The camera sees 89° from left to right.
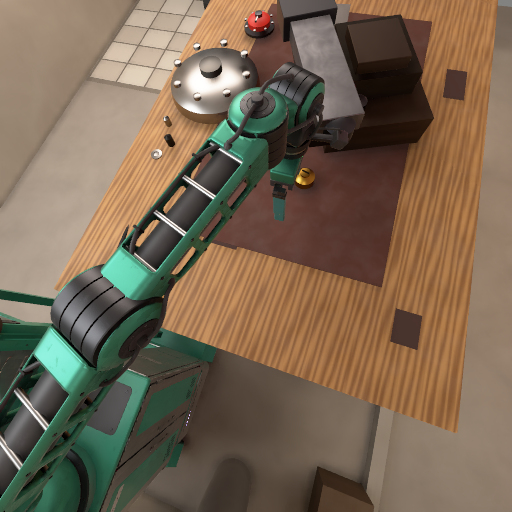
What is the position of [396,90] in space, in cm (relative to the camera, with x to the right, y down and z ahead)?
(37.3, -43.9, 68.8)

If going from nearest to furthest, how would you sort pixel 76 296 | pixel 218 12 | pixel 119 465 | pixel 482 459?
pixel 76 296 → pixel 119 465 → pixel 218 12 → pixel 482 459

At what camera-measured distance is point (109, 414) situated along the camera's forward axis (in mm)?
607

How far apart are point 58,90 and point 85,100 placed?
167 mm

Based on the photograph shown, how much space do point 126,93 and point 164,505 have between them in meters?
2.584

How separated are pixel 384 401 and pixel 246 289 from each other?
1.301ft

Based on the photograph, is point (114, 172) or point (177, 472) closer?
point (177, 472)

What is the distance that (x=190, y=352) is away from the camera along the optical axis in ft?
4.073

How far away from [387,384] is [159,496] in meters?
1.270

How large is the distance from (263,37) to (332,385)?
1136 mm

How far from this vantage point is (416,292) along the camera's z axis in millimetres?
631

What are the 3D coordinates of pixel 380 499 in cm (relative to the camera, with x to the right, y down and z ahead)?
(54.3, 106.1, 113.0)

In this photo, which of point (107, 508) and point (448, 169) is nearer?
point (107, 508)

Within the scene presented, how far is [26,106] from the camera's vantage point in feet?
5.732

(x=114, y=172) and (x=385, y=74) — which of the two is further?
(x=114, y=172)

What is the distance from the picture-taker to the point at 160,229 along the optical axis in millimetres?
331

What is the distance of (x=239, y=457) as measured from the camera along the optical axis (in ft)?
3.999

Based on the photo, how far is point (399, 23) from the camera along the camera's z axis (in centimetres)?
66.0

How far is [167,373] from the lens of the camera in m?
0.748

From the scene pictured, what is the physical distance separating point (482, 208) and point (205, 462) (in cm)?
200.0

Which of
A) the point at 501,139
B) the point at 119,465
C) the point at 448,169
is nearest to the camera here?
the point at 119,465

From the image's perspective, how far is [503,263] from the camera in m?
1.388

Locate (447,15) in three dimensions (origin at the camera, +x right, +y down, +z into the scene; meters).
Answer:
(0.666, -0.837, 0.902)
